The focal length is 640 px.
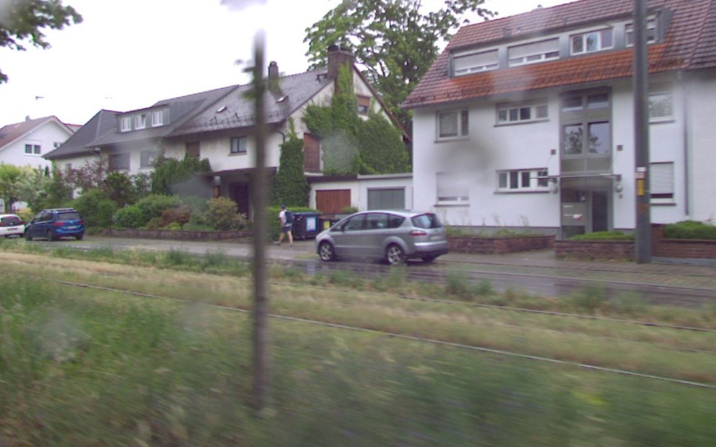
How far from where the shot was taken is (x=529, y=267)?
18.0 metres

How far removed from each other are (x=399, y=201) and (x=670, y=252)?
16.1m

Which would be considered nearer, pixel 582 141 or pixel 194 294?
pixel 194 294

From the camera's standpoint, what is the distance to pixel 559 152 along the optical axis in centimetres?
2495

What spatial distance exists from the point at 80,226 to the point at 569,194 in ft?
84.7

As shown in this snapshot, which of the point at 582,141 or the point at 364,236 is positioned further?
the point at 582,141

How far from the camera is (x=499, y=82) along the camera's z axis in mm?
26890

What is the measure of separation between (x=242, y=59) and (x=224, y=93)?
1788 inches

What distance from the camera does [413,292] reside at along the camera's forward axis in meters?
12.2

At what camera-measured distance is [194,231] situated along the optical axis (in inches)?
1303

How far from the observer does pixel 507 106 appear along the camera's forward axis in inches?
1044

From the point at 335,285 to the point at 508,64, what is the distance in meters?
17.3

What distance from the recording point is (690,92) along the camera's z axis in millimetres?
21737

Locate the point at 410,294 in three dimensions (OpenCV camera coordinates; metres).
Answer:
(1.00, 1.31, 12.20)

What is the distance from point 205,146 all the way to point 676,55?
2767 cm

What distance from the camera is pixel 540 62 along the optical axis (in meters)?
26.5

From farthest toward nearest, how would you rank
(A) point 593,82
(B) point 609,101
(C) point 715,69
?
(B) point 609,101 → (A) point 593,82 → (C) point 715,69

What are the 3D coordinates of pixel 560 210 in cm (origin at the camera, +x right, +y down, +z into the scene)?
(797, -51, 2500)

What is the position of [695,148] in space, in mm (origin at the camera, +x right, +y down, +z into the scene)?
(11556, -2513, 21656)

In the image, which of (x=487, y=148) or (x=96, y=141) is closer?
(x=487, y=148)

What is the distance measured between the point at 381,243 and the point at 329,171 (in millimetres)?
19032

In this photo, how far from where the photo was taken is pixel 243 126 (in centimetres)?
3750

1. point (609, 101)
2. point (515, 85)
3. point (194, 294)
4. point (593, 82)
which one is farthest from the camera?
point (609, 101)
